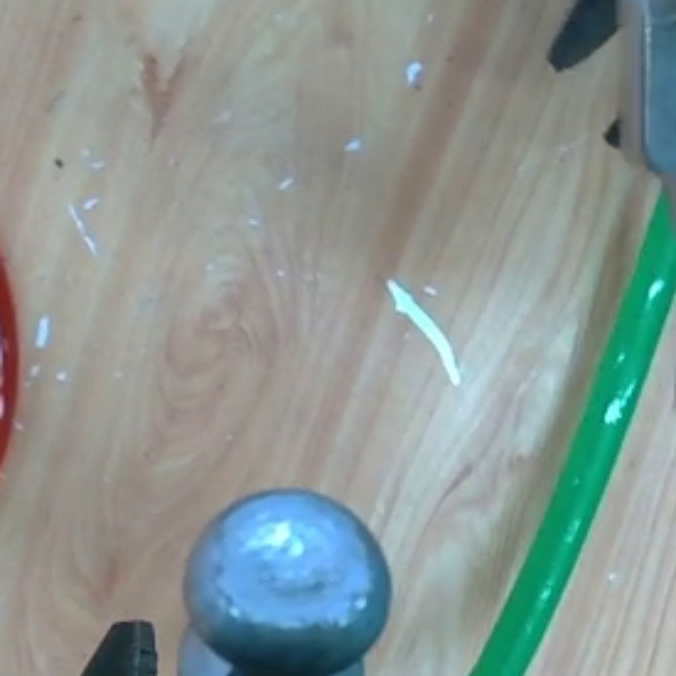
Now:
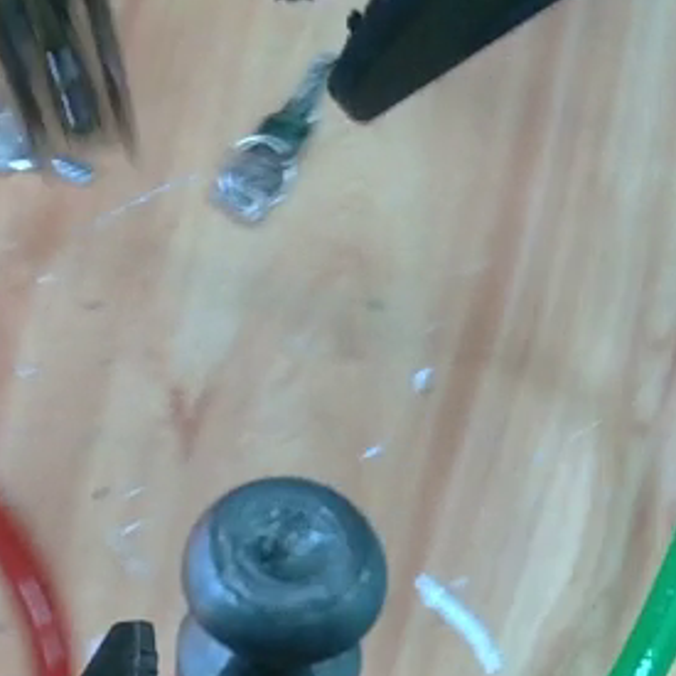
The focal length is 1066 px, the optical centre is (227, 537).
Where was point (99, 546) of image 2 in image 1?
[55, 220]
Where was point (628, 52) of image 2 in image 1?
out of view
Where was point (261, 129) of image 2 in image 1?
out of view
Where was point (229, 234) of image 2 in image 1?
out of view
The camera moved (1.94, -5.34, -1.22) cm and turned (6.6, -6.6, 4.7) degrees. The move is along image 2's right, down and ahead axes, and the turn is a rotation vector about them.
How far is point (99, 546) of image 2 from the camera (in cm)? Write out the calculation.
Same point in image 1: (55, 220)
Lens distortion: small
Without the rotation = (55, 220) rotated by (-6.6, 6.6, -4.7) degrees = (163, 362)
Shift in y = 362 - 546 = -184 px
Pixels from centre = 362 - 537 = -175 px
Depth = (focal length * move down - pixels from centre * move ahead) / shift = (1066 * (-5.34) - (-175) * (-1.22)) / (-184) = (-5692.44 - 213.5) / (-184) = -5905.94 / (-184) = 32.1 cm
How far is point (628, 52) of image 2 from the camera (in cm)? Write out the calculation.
Same point in image 1: out of view, so can't triangulate
Depth ~ 31.2 cm
